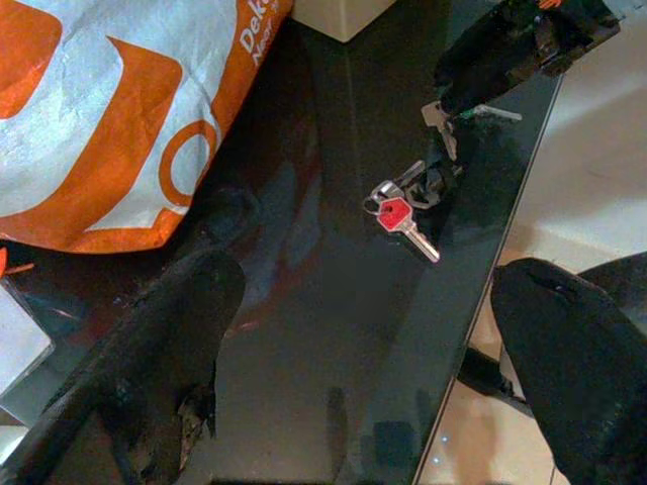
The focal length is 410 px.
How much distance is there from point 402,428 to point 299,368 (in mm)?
69

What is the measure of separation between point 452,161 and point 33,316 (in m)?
0.308

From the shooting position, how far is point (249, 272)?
0.279m

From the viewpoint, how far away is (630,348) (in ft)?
0.214

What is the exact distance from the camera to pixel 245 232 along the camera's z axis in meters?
0.291

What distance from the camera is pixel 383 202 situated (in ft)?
0.907

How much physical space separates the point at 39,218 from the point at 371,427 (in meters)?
0.215

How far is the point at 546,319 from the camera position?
8.2 cm

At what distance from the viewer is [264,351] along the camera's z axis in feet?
0.844

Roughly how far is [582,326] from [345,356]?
190mm

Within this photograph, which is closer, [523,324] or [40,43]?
[523,324]

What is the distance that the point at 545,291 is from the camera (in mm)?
84

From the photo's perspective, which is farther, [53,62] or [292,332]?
[292,332]

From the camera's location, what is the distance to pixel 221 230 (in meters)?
0.293

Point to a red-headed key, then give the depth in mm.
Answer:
(396,215), 274 mm

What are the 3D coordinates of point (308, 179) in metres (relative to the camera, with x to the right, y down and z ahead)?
(-0.013, -0.046, 0.302)

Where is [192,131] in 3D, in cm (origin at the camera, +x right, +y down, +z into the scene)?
(-8.5, -7.0, 25.9)

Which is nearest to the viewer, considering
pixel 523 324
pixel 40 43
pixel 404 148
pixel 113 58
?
pixel 523 324
